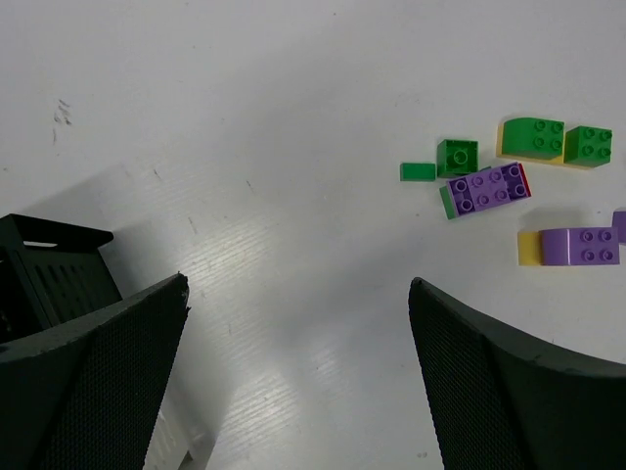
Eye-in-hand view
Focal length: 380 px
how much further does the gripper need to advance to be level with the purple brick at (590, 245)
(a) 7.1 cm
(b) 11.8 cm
b
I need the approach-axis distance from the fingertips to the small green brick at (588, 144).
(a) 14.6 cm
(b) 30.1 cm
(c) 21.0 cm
c
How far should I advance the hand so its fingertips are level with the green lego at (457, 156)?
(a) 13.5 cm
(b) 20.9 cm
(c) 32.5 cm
b
